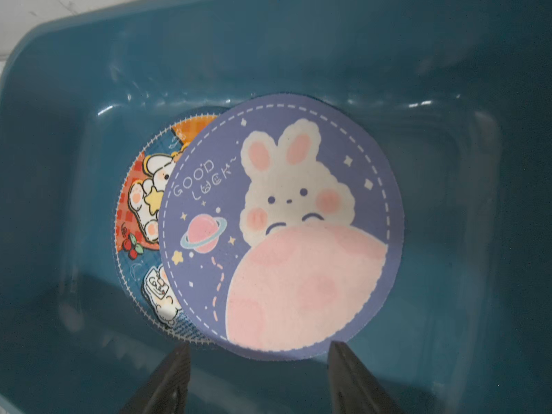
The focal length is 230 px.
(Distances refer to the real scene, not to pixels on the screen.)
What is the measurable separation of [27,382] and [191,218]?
0.167 metres

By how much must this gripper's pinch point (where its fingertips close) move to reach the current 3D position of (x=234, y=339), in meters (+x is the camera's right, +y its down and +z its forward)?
(-0.023, 0.031, 0.063)

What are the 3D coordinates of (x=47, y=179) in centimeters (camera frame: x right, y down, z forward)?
(-20.9, -2.4, 19.7)

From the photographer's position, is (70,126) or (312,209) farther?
(70,126)

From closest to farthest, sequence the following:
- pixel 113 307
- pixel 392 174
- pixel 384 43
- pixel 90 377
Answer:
pixel 384 43 → pixel 392 174 → pixel 90 377 → pixel 113 307

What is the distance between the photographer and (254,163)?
0.166 meters

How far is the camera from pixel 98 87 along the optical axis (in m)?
0.188

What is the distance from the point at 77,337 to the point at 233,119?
0.769 feet

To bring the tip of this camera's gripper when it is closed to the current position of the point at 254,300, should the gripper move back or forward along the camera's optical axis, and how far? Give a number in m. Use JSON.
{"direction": "forward", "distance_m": 0.063}

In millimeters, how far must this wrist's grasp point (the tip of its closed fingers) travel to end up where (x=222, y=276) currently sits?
78

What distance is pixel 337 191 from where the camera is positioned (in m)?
0.150

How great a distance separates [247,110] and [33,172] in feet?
0.633

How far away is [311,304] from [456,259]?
0.087 metres

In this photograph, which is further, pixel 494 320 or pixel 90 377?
pixel 90 377

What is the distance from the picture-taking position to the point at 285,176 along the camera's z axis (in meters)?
0.159

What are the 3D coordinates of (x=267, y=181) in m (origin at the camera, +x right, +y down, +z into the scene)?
(-0.006, -0.016, 0.162)

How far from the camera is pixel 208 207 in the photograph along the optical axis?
0.561ft

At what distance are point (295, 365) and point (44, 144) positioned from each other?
26.8 centimetres

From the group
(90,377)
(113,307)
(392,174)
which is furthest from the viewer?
(113,307)

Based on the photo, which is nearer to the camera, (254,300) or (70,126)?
(254,300)

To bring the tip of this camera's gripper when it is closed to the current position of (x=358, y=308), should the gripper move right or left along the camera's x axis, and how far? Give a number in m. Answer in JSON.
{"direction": "right", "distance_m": 0.056}

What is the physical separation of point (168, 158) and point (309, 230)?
0.130 m

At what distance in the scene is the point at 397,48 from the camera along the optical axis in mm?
123

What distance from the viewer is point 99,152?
218 mm

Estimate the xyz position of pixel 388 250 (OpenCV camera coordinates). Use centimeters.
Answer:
(6.6, 2.4, 14.2)

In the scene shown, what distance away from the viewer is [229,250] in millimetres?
163

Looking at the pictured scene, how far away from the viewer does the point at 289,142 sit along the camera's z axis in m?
0.161
